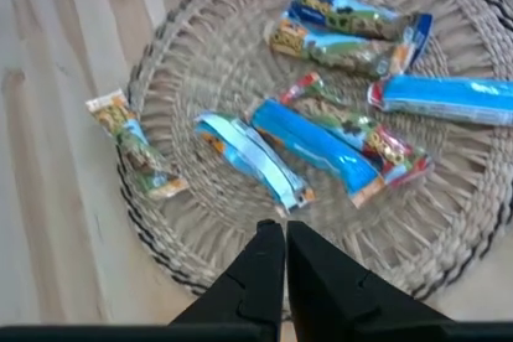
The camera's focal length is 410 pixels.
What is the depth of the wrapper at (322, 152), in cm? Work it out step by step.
True size ≈ 11.9 cm
Edge pixels: (261, 105), (375, 193)
Size in the image = √((375 - 261)² + (193 - 105)²) = 144 px
Depth = focal length · true size / size in the image = 410 · 11.9 / 144 = 33.9 cm
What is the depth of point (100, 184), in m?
0.409
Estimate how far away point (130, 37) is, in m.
0.455
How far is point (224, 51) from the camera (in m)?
0.402
